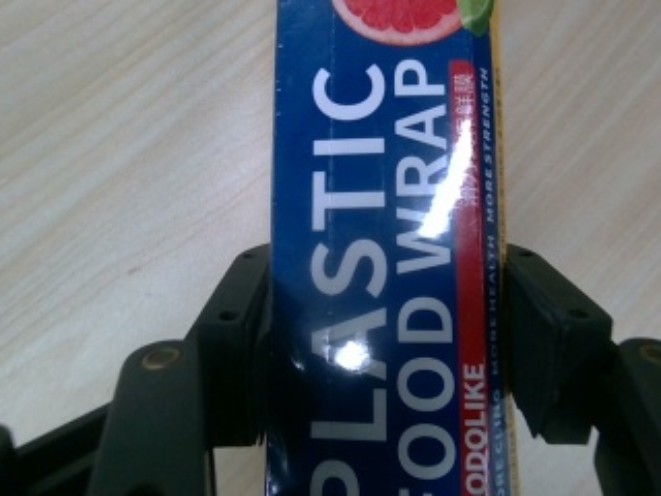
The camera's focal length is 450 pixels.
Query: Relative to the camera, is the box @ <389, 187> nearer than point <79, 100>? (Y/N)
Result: Y
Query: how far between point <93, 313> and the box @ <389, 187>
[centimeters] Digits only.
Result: 10
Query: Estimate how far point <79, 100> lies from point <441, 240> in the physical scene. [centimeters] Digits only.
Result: 13
